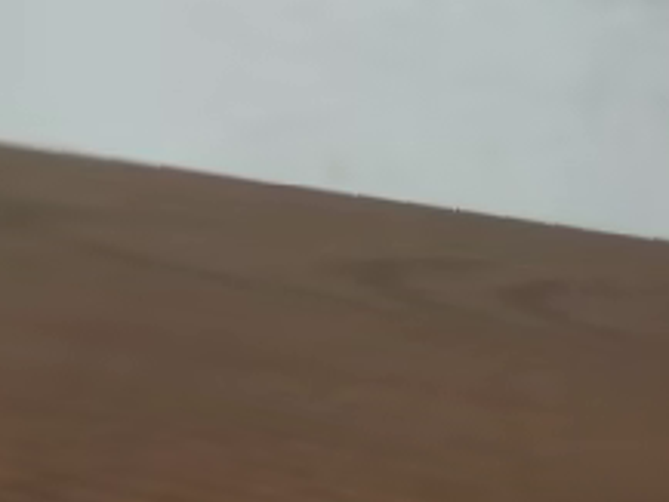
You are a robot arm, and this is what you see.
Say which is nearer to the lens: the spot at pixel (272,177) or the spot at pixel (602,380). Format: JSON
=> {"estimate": "spot at pixel (602,380)"}
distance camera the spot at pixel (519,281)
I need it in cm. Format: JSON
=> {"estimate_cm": 54.2}
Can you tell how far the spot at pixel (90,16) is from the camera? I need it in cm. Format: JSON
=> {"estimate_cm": 60.2}
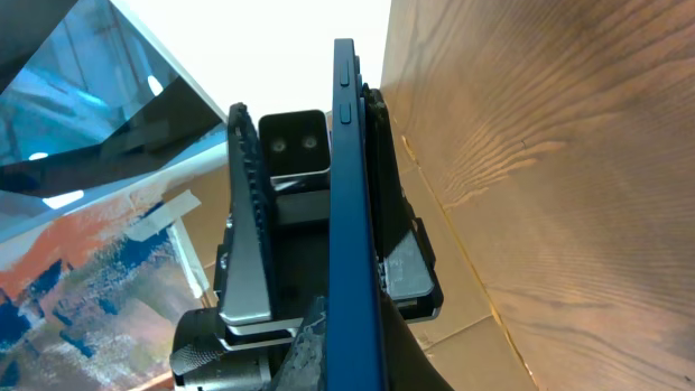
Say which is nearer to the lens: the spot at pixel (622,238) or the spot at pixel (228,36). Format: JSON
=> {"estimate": "spot at pixel (622,238)"}
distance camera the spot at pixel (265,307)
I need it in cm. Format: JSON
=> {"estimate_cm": 12.9}
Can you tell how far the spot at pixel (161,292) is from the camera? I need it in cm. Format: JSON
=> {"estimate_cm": 84.7}
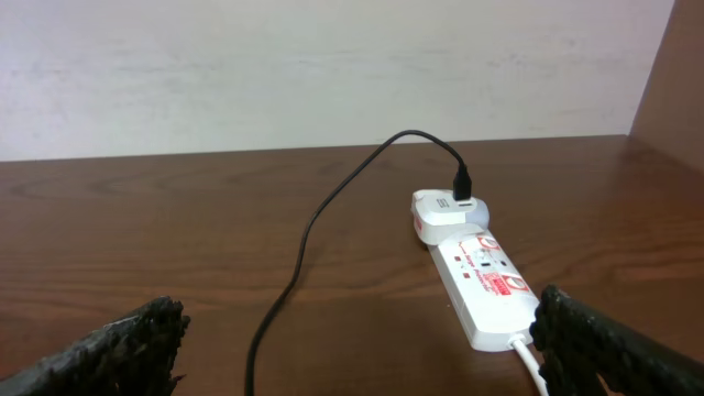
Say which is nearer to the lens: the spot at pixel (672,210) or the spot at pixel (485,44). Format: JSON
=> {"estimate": "spot at pixel (672,210)"}
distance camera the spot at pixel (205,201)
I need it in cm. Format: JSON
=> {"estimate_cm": 46.6}
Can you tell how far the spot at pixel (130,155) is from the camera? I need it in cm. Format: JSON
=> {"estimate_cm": 59.7}
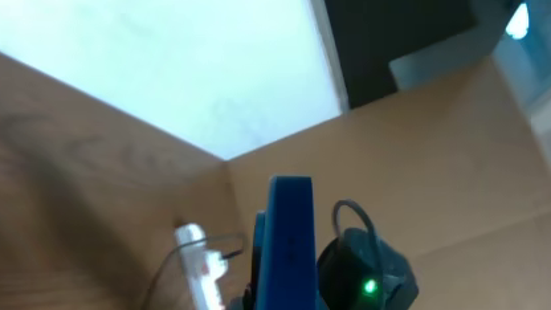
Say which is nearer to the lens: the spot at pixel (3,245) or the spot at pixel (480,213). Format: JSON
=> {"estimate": "spot at pixel (3,245)"}
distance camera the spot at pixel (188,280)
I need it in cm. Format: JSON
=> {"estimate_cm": 75.3}
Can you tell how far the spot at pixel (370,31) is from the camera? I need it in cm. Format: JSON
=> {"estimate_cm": 93.7}
